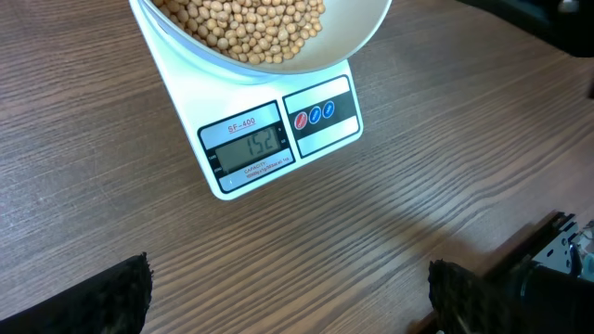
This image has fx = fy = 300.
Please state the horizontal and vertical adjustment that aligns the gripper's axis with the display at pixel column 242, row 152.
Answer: Left 0.043 meters and down 0.022 meters.
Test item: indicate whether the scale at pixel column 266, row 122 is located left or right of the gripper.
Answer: Left.
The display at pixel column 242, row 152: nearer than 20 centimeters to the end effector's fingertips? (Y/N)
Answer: Y.
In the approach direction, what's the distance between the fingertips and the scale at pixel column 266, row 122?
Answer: 0.164 meters.
